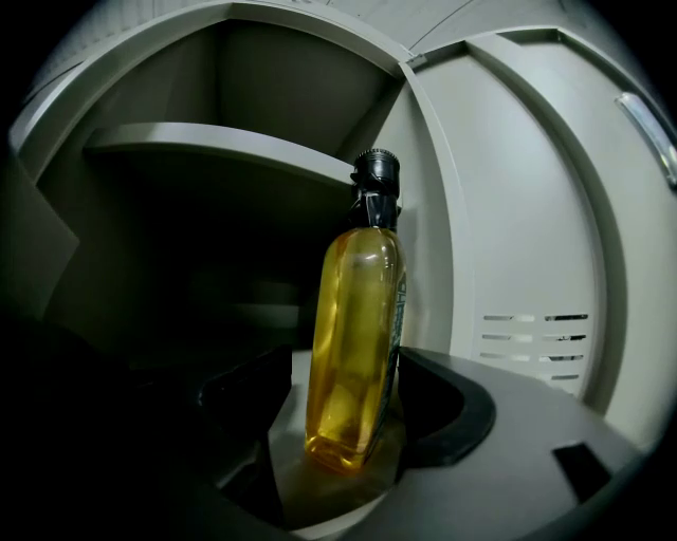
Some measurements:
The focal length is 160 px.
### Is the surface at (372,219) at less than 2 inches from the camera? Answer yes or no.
no

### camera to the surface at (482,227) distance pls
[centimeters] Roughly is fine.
approx. 8 centimeters

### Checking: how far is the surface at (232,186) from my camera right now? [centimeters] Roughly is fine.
approx. 12 centimeters

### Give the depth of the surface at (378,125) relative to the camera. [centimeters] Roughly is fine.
approx. 20 centimeters

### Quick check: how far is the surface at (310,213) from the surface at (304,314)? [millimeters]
approx. 286 millimeters

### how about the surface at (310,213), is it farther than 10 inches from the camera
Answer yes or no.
no

